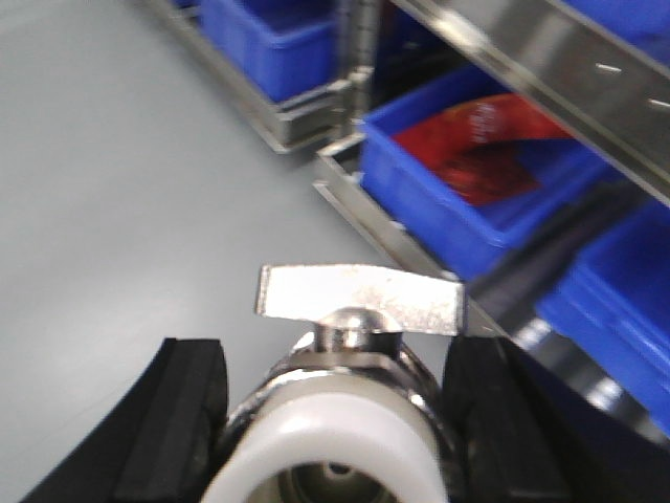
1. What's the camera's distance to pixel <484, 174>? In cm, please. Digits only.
125.0
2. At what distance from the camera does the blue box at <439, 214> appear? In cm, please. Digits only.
108.5
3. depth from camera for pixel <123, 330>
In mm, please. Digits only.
1180
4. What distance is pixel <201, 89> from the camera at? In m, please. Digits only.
1.628
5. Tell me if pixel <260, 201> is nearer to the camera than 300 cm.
yes
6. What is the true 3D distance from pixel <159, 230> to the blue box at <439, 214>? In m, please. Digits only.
0.694
